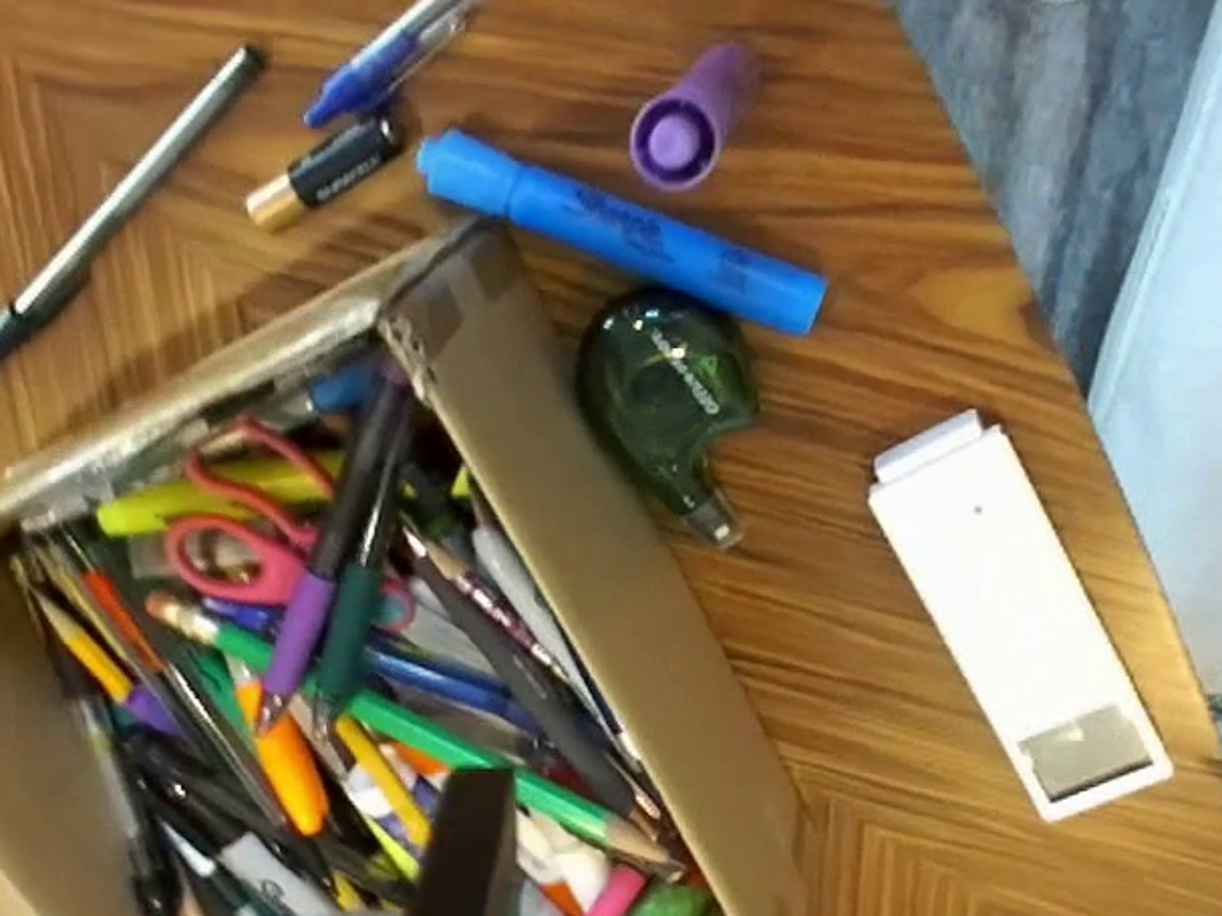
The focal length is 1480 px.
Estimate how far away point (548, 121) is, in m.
0.416
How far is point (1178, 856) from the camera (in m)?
0.498
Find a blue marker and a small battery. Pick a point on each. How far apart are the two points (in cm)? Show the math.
Blue marker: pixel (480, 180), depth ≈ 40.9 cm
Small battery: pixel (363, 143), depth ≈ 41.3 cm
Difference in the image plane ≈ 3.5 cm
Depth difference = 41.3 − 40.9 = 0.4 cm
Total distance = √(difference in the image plane² + depth difference²) = √(3.5² + 0.4²) = 3.5 cm
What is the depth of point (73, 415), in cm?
47.6
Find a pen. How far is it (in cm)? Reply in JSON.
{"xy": [51, 290], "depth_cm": 45.2}
